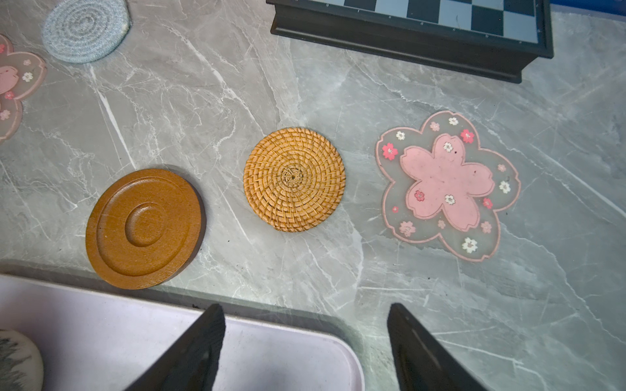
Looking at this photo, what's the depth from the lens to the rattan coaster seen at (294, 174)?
about 23.5 centimetres
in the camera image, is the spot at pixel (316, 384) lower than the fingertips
yes
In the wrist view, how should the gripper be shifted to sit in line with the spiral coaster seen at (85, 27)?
left: 28.1 centimetres, then up: 13.7 centimetres
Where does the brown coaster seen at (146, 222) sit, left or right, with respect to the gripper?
left
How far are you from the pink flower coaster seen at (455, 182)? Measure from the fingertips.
about 22.3 centimetres
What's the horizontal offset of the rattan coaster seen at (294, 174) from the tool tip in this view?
left: 1.5 centimetres
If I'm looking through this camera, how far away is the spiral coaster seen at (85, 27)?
about 27.6 centimetres
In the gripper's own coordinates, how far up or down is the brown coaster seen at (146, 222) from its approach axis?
down: 3.9 centimetres
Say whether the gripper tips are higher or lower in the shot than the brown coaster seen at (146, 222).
lower
